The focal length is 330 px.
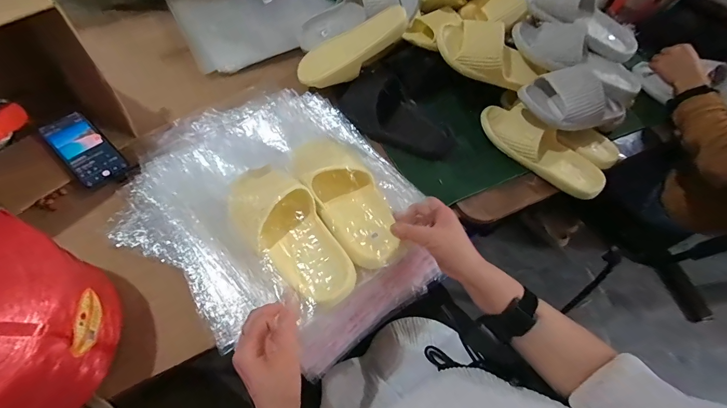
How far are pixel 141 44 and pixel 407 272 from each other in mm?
809

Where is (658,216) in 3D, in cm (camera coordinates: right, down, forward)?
(80.4, 3.6, 89.3)

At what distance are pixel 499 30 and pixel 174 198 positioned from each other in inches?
25.46

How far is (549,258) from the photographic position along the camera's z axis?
1.385m

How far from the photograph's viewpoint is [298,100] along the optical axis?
25.66 inches

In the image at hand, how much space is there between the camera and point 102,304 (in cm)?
42.0

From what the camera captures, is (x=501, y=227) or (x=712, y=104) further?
(x=501, y=227)

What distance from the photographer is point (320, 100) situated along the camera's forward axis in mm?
657

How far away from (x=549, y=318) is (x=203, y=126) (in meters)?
0.651

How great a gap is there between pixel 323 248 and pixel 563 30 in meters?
0.644

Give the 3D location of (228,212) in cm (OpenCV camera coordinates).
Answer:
(-20.4, 1.3, 49.7)

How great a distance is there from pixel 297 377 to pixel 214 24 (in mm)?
854

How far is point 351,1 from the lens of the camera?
0.694 meters

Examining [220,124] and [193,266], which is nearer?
[193,266]

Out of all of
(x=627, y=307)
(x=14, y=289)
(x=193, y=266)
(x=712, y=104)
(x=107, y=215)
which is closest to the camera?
(x=14, y=289)

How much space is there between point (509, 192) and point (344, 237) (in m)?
0.343

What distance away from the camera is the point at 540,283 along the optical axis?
1375 mm

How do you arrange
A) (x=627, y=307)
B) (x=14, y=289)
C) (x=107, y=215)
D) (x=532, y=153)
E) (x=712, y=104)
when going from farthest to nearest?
(x=627, y=307) → (x=712, y=104) → (x=532, y=153) → (x=107, y=215) → (x=14, y=289)

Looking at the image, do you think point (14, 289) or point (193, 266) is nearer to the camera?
point (14, 289)

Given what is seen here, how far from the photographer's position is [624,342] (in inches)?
50.06

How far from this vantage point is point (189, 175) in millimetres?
541

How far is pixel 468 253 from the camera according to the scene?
428mm

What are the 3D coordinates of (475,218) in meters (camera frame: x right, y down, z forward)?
(0.195, 0.025, 0.569)
